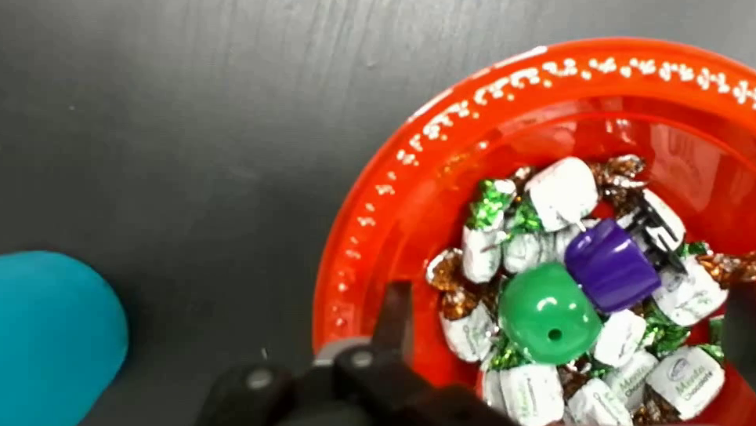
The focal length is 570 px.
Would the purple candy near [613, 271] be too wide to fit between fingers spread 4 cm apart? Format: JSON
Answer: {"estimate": false}
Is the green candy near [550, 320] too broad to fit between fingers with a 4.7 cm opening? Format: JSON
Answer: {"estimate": false}
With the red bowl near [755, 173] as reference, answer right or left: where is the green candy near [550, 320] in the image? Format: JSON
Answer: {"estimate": "left"}
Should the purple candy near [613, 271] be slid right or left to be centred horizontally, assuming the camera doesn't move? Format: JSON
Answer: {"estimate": "left"}
